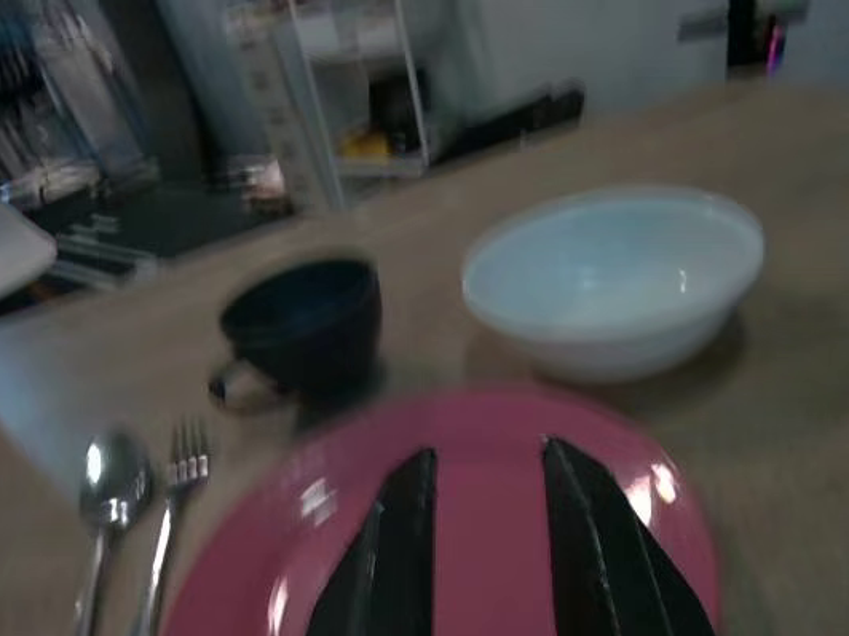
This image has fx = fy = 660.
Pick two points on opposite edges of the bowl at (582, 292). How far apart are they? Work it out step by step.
Actual size ~ 14.2 cm
Opposite edges: (477, 316), (763, 251)
Size in pixels = sqrt((763 - 477)**2 + (316 - 251)**2) = 293 px
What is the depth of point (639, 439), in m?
0.27
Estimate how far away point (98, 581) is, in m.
0.30
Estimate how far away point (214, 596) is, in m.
0.25
